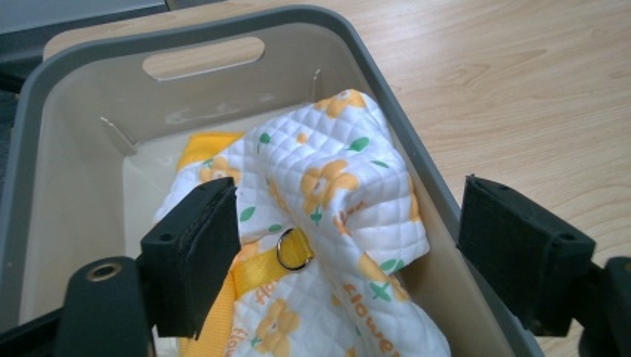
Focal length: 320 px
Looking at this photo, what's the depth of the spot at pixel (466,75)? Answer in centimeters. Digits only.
31.2
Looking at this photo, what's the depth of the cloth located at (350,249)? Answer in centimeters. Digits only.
11.5
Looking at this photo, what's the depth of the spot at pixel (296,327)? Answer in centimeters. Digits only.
15.6
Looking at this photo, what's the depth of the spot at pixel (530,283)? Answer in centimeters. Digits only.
7.2
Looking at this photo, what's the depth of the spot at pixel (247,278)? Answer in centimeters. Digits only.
18.7
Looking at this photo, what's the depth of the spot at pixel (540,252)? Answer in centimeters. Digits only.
6.9
